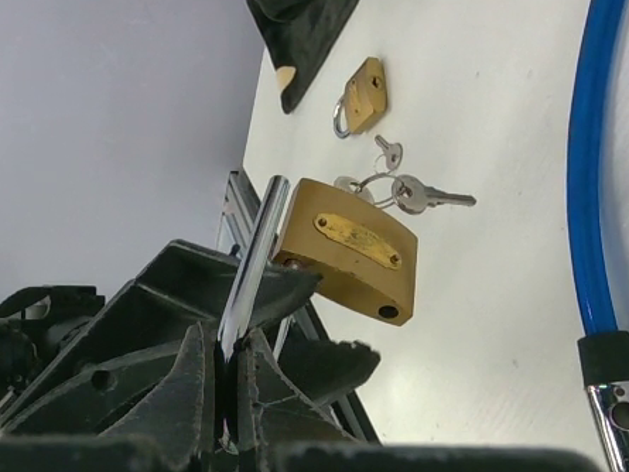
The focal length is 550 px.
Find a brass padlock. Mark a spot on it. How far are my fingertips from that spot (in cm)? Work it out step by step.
Where the fingertips would meet: at (230, 337), depth ≈ 14.9 cm
Brass padlock: at (351, 252), depth ≈ 20.7 cm
Forward = object depth - fingertip depth = 20.7 - 14.9 = 5.8 cm
Right of the fingertips ≈ 4.4 cm
Down from the fingertips ≈ -2.5 cm
Distance = √(forward² + right² + down²) = √(5.8² + 4.4² + (-2.5)²) = 7.7 cm
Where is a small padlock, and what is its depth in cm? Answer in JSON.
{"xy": [362, 95], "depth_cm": 43.6}
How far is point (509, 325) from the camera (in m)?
0.303
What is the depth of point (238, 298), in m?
0.142
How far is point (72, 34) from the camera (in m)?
0.718
